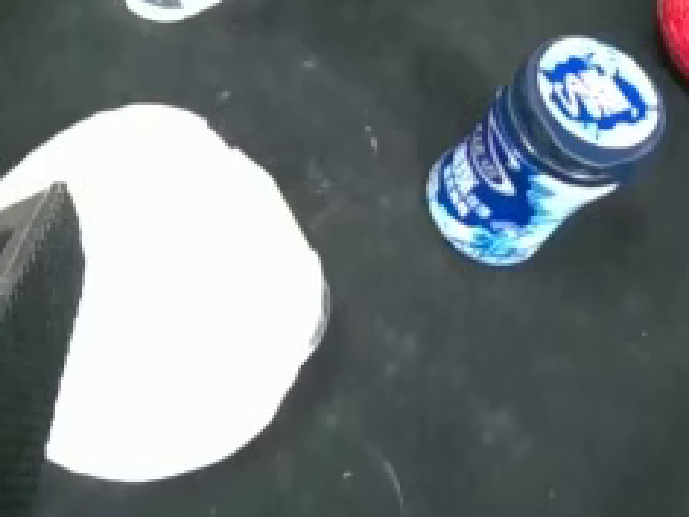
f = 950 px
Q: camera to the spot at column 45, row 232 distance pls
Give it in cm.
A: 11
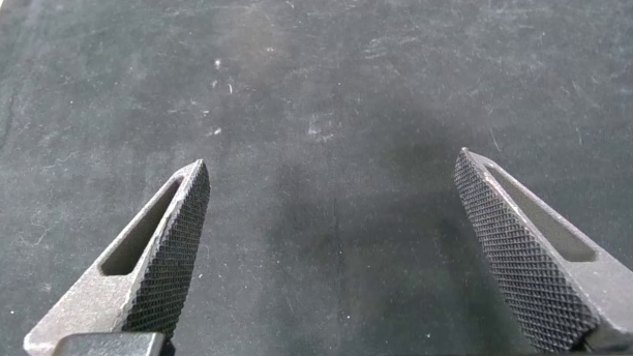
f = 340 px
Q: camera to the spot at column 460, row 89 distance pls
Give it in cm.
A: 23
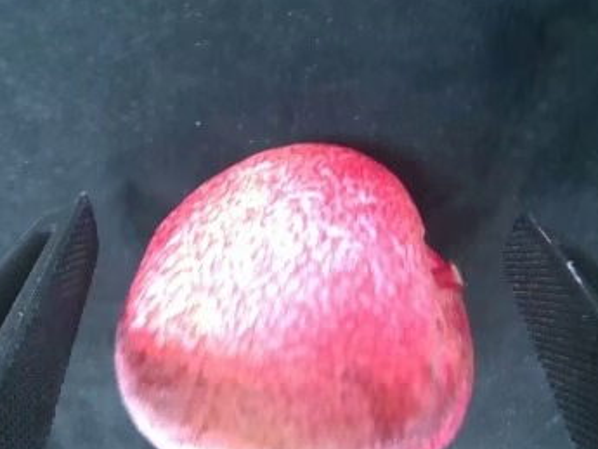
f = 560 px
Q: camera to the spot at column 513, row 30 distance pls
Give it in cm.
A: 11
